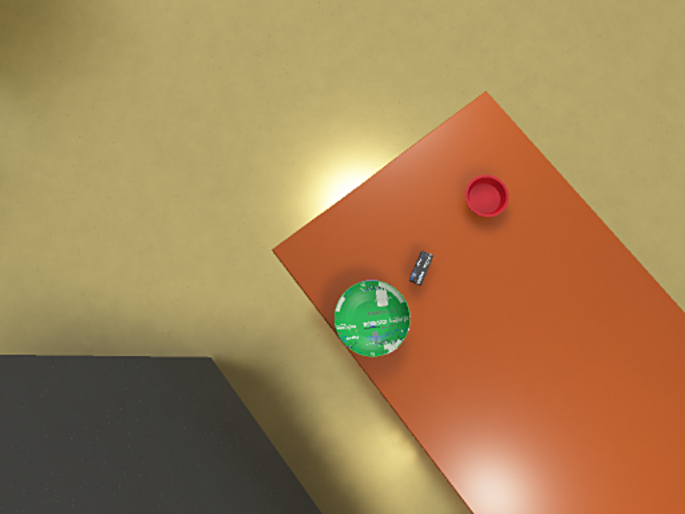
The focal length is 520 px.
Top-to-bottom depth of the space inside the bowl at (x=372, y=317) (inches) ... 1.3
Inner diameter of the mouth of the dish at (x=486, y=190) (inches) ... 2.7
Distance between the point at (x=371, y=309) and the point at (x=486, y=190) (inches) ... 12.0
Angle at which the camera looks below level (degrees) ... 79
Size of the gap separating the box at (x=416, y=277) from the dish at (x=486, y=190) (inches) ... 4.3
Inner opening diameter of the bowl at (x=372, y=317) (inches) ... 5.0
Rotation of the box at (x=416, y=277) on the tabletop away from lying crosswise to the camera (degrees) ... 66
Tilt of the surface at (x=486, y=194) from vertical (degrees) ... 90
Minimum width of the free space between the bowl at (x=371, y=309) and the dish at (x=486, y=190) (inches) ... 7.9
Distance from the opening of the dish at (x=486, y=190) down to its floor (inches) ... 0.7
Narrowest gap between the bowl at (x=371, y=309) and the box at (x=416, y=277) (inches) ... 1.3
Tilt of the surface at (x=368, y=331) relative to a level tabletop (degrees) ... 2
